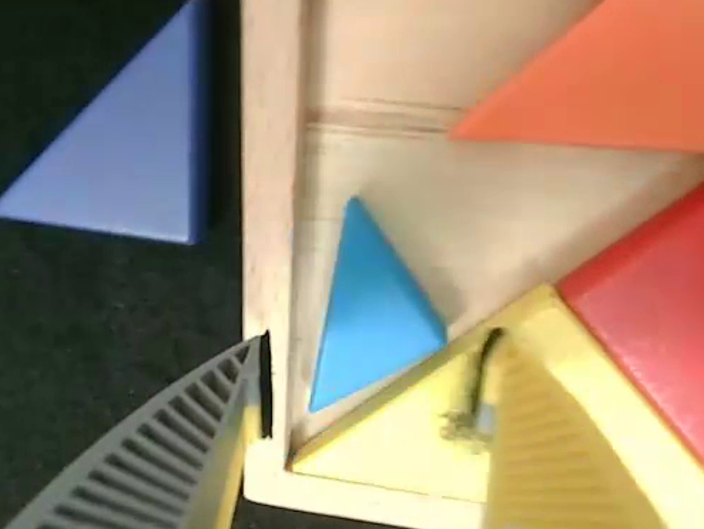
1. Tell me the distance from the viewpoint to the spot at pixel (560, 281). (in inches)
The camera is 4.9 inches from the spot at pixel (560, 281).
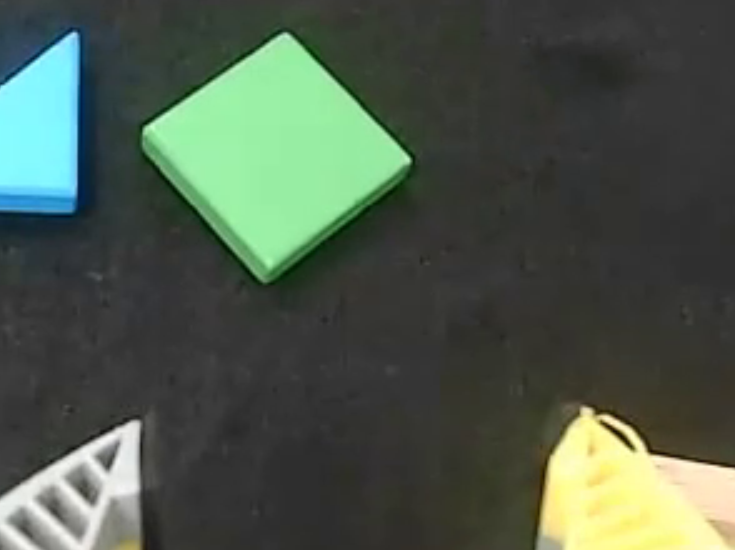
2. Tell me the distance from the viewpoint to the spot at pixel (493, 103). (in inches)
The camera is 8.8 inches from the spot at pixel (493, 103).
